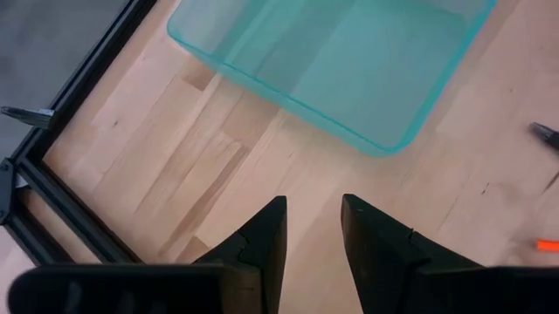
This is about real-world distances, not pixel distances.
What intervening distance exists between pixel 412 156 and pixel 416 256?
224mm

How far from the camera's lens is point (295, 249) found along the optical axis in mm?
270

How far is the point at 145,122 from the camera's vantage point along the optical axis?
0.343 meters

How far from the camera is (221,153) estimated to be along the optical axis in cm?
31.0

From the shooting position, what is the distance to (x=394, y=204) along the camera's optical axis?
0.844 feet

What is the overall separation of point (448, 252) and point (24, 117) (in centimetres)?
47.1

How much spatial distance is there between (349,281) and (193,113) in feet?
0.799

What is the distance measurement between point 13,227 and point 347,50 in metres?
0.438

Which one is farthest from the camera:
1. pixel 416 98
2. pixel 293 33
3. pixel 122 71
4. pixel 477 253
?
pixel 122 71

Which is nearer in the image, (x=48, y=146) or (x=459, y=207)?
(x=459, y=207)

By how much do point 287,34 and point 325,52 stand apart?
51mm

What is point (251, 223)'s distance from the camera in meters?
0.079

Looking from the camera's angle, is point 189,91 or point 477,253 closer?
point 477,253

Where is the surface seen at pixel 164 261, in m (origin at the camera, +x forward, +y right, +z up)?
(0.299, -0.125, -0.108)

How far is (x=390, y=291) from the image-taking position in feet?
0.212

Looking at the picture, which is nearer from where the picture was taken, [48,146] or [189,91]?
[189,91]

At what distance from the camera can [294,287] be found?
263mm

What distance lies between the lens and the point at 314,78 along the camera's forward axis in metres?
0.302

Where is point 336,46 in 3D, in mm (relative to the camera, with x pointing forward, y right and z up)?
(303, 59, 122)

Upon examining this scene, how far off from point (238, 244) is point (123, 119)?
349 millimetres

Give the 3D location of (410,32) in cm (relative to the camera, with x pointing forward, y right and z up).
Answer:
(28.7, 13.2, 13.0)

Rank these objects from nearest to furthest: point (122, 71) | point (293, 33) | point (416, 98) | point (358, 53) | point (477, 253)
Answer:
1. point (477, 253)
2. point (416, 98)
3. point (358, 53)
4. point (293, 33)
5. point (122, 71)

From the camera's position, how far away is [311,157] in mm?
285
